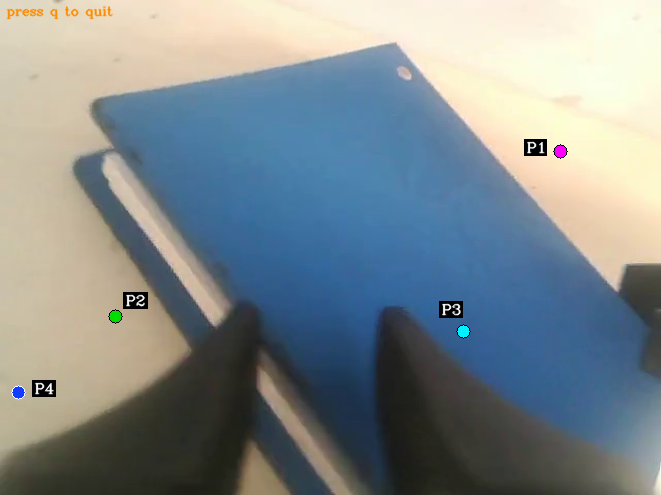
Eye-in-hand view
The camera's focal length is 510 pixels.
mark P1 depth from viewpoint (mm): 315
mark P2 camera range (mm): 147
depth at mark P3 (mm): 163
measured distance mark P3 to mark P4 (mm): 125
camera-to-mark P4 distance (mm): 127
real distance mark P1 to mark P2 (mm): 274
